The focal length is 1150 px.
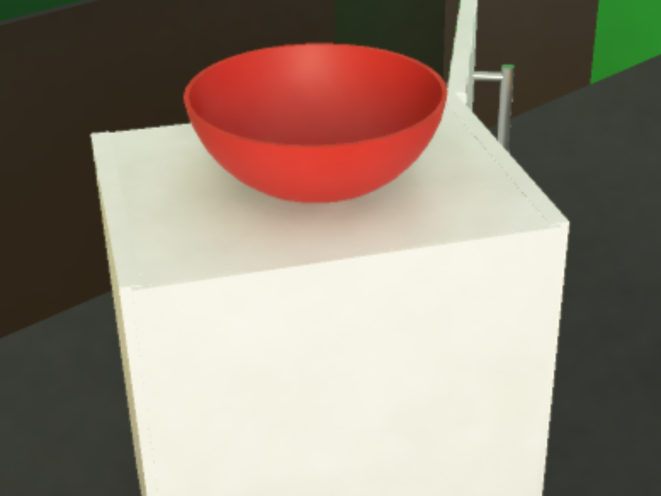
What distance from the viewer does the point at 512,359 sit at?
682mm

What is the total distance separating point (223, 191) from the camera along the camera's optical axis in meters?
0.687

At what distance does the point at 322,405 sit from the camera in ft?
2.176

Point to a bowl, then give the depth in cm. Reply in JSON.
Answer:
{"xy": [316, 112], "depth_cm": 73.9}

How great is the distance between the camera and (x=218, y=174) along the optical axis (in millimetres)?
707

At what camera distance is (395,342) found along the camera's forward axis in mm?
654

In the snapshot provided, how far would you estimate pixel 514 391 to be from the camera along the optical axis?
696 millimetres

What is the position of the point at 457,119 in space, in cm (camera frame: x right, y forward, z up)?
(8.5, 77.0, 8.6)

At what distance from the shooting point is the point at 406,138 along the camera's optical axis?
2.051 feet

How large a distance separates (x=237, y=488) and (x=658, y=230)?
26.66 inches

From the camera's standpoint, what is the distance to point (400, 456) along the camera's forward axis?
2.291ft

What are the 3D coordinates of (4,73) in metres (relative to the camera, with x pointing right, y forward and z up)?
(-0.466, 1.673, 0.249)
